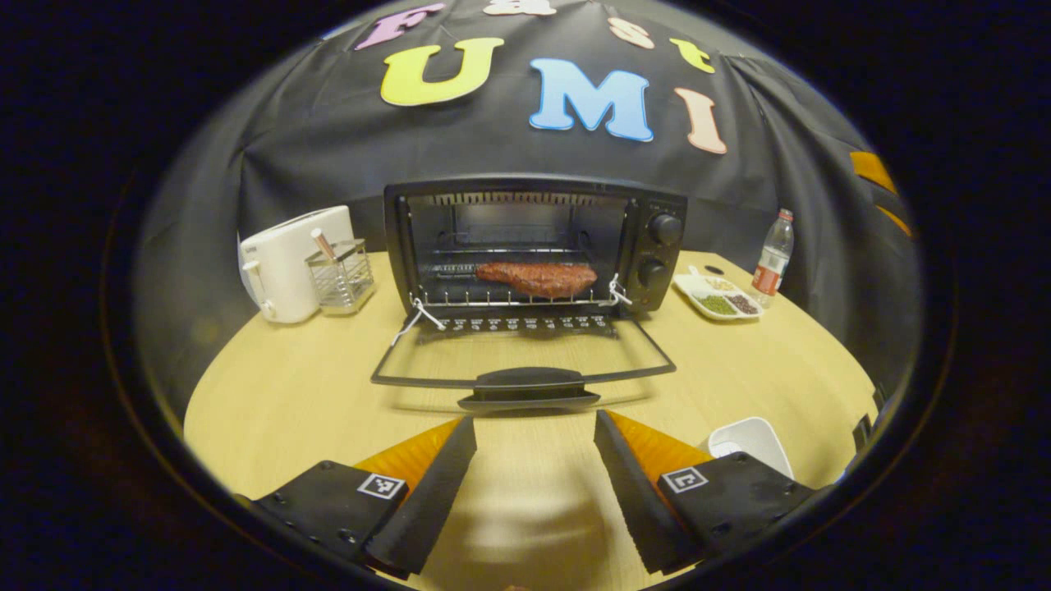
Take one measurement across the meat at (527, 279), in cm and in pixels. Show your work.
Physical size ≈ 13.7 cm
Edges: (478, 278), (593, 282)
Size in pixels = sqrt((593 - 478)^2 + (282 - 278)^2) = 115 px
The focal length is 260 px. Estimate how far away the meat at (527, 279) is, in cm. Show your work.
Depth = focal length * physical size / size in pixels = 260 * 13.7 / 115 = 31.0 cm
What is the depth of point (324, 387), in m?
0.23
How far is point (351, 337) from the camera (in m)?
0.32
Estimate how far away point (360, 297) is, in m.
0.39
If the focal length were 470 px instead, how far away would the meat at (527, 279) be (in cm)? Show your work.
Depth = focal length * physical size / size in pixels = 470 * 13.7 / 115 = 56.0 cm
